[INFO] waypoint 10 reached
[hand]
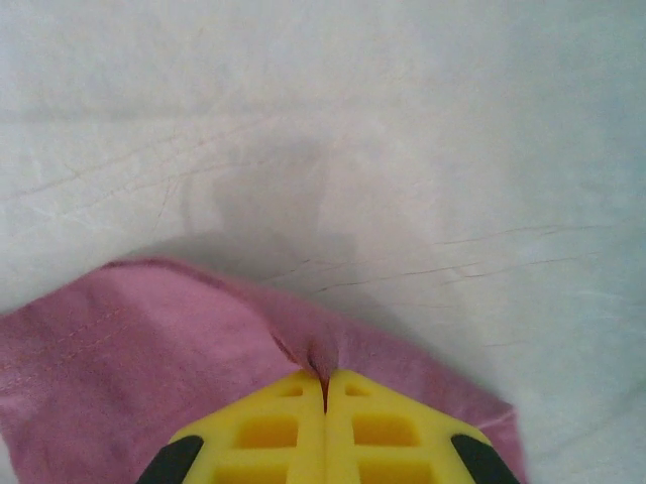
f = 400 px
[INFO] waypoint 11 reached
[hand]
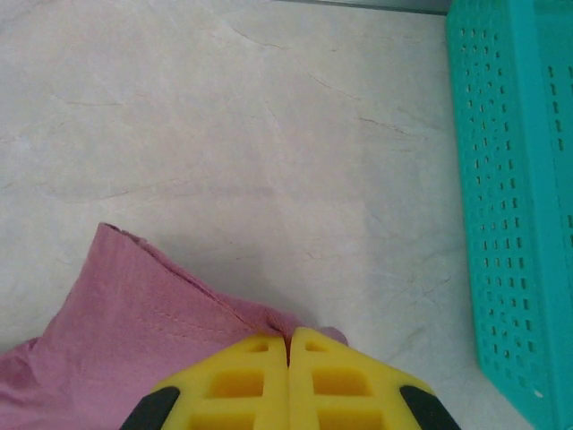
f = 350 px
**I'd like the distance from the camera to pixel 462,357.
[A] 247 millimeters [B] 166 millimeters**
A

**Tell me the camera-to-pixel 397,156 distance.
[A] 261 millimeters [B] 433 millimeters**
A

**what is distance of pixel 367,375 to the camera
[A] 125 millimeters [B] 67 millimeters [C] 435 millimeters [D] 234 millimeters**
B

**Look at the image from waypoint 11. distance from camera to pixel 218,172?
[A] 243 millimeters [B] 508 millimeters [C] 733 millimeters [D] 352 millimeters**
A

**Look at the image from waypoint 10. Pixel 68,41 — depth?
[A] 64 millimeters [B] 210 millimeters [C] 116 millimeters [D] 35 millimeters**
C

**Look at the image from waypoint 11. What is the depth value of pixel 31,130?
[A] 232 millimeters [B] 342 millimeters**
A

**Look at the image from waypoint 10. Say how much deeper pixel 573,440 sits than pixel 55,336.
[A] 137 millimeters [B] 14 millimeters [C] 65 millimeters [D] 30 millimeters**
D

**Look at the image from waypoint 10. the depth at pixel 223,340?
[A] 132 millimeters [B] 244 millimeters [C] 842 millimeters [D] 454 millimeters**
A

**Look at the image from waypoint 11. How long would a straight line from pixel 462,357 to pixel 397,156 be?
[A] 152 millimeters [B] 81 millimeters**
A

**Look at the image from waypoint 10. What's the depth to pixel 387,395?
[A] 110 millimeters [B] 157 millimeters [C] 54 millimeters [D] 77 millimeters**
D

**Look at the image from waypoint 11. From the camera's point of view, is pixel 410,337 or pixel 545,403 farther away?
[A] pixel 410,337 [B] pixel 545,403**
A

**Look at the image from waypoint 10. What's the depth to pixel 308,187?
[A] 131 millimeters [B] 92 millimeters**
A

